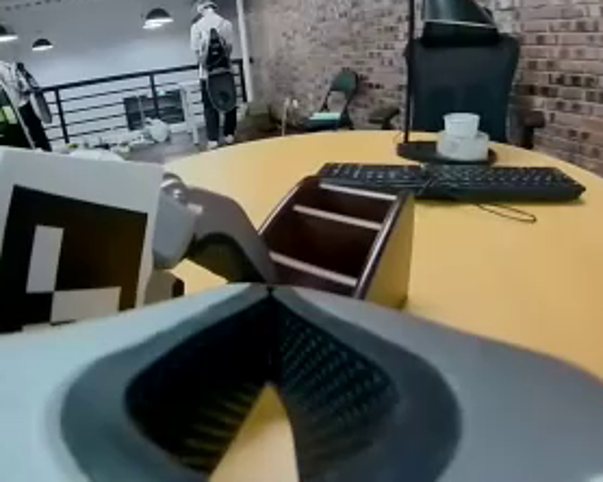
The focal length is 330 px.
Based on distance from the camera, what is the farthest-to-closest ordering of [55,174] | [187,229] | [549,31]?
[549,31]
[187,229]
[55,174]

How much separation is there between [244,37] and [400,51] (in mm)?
3078

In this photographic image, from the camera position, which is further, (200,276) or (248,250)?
(200,276)

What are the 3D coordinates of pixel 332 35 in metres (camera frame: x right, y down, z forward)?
(0.324, -1.825, 2.558)

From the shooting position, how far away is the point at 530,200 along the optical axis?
0.47 m

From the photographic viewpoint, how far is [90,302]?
9.5 cm

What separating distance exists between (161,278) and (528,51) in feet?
6.10

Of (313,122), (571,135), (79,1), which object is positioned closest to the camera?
(571,135)

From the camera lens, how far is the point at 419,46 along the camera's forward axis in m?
1.31

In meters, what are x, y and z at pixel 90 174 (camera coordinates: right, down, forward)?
(-0.063, -0.016, 0.085)

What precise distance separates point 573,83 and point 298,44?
2783 mm

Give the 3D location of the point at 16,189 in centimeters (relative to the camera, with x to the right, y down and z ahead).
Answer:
(-7.1, -0.7, 6.5)

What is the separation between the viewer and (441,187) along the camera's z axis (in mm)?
496

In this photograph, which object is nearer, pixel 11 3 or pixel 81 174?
pixel 81 174

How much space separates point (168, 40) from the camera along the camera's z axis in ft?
12.59

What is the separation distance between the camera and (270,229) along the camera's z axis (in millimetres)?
280

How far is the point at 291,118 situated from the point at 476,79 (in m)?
2.88

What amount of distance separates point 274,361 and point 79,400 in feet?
0.24

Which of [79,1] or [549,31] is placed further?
[79,1]

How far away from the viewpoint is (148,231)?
114mm

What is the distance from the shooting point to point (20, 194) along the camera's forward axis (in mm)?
67

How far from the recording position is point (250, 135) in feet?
13.08

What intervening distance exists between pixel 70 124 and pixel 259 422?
450.5 centimetres
